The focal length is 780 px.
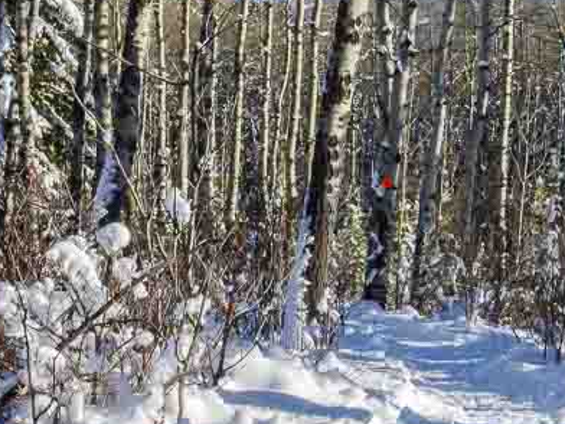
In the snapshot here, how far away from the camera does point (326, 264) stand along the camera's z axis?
6.16 m

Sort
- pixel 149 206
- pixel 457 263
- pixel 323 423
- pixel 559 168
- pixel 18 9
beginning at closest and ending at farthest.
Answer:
pixel 323 423 < pixel 149 206 < pixel 18 9 < pixel 457 263 < pixel 559 168

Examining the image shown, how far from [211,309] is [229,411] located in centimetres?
115

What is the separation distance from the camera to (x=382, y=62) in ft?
40.2

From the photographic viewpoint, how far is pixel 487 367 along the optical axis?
18.7 ft

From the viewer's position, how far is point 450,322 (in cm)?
808

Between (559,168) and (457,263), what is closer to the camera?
(457,263)

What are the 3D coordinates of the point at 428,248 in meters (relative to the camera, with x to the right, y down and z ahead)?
(2.37, 0.59, 12.52)

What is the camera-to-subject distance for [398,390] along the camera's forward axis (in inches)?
172

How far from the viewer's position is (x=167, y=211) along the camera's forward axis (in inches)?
151

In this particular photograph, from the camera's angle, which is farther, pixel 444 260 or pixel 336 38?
pixel 444 260

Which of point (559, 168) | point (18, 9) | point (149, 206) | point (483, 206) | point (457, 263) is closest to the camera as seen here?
point (149, 206)

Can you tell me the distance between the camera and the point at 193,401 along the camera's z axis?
11.9 ft

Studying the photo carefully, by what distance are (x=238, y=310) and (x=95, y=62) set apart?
551 centimetres

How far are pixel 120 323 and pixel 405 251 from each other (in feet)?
60.8

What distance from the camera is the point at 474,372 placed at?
5.60 metres

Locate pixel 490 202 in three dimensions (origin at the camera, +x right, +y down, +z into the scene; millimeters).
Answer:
(3458, -158, 12780)

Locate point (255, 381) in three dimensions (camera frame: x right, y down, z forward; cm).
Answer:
(-14, 90, 420)

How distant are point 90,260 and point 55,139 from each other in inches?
499

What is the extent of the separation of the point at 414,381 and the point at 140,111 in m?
3.42

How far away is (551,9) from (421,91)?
30.5 metres

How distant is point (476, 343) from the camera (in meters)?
6.92
